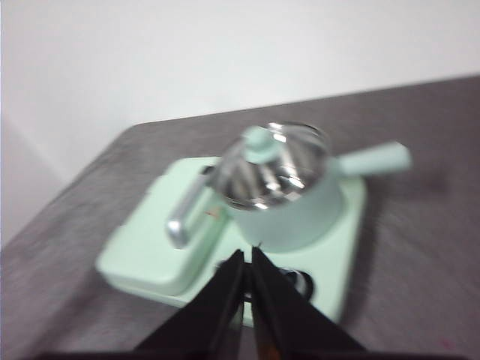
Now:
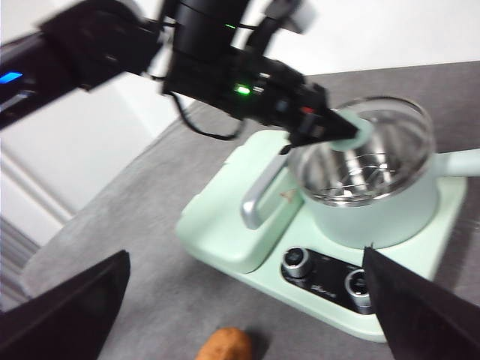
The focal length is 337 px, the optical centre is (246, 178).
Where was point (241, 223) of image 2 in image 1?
[167, 245]
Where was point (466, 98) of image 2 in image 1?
[357, 120]
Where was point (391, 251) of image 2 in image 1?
[308, 249]
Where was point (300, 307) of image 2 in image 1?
hidden
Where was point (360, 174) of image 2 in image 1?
[275, 183]
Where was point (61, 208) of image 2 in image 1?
out of view
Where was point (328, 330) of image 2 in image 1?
hidden
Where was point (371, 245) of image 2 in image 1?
[291, 246]
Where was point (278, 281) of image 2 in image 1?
hidden
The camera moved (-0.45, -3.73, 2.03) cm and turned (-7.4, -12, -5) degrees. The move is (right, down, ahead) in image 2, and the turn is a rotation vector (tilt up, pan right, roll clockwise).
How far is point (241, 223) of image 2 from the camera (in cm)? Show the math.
Match in image 1: (167, 245)
Lens distortion: small
Without the rotation = (167, 245) rotated by (7.4, 12, 5) degrees = (236, 196)
Shift in y = 196 - 223 = -27 px
Pixels from centre = 196 - 178 = 18 px
Depth = (focal length · move down - pixels from centre · move ahead) / shift = (337 · (-3.73) - 18 · 2.03) / (-27) = (-1257.01 - 36.54) / (-27) = -1293.55 / (-27) = 47.9 cm
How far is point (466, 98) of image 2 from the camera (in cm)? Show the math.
Match in image 1: (357, 120)
Lens distortion: small
Without the rotation = (357, 120) rotated by (7.4, 12, 5) degrees = (455, 80)
Shift in y = 80 - 98 = -18 px
Pixels from centre = 80 - 178 = -98 px
Depth = (focal length · move down - pixels from centre · move ahead) / shift = (337 · (-3.73) - (-98) · 2.03) / (-18) = (-1257.01 - (-198.94)) / (-18) = -1058.07 / (-18) = 58.8 cm
